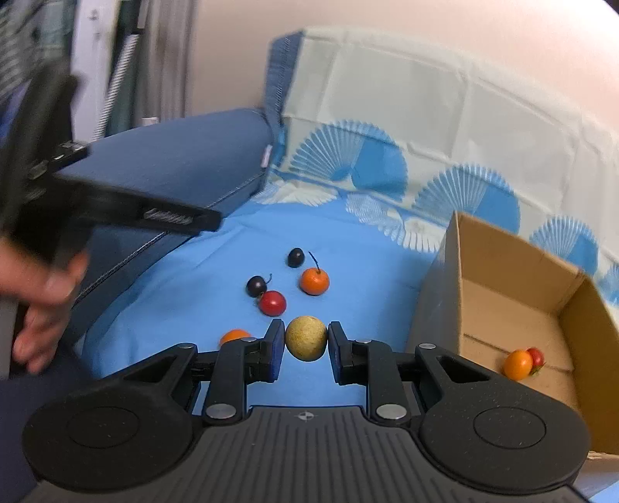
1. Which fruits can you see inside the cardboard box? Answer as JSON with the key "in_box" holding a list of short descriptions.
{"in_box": ["orange fruit", "red fruit"]}
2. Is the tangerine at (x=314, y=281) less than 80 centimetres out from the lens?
yes
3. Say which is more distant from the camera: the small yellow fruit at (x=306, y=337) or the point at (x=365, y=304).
the point at (x=365, y=304)
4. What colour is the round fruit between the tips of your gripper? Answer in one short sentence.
The fruit is yellow.
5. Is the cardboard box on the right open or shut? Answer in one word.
Open
